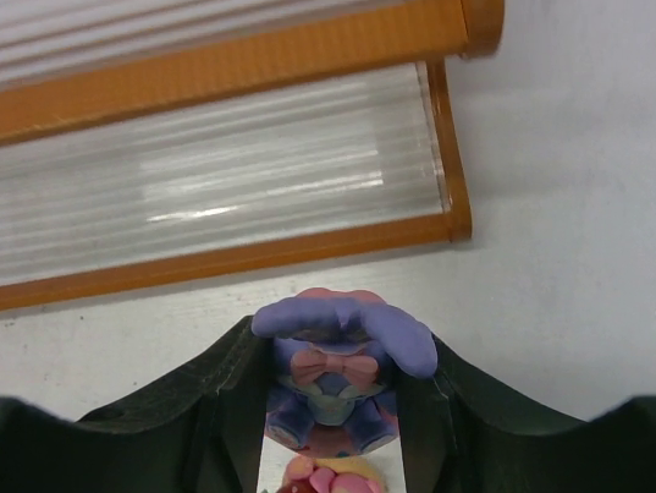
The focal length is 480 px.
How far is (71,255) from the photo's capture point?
1.122ft

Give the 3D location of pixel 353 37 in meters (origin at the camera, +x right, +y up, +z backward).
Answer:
(0.009, 0.072, -0.166)

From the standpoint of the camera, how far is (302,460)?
7.4 cm

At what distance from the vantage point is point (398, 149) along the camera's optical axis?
1.047ft

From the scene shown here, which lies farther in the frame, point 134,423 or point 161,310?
point 161,310

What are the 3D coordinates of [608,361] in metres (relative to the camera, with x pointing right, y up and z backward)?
(0.165, -0.067, -0.277)

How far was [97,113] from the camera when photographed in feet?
0.574

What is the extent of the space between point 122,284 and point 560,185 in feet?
0.927

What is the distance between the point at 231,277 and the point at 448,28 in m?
0.212

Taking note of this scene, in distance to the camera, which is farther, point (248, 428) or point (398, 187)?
point (398, 187)

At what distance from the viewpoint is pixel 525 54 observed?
1.045 feet

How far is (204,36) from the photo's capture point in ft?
1.123

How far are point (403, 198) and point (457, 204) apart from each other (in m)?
0.047

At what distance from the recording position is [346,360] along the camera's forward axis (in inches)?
4.37

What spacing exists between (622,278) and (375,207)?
155 millimetres

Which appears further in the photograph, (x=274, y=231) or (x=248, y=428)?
(x=274, y=231)

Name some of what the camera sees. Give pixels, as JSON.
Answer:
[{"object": "purple bunny", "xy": [340, 377]}]

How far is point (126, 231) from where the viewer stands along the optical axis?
33.9 centimetres
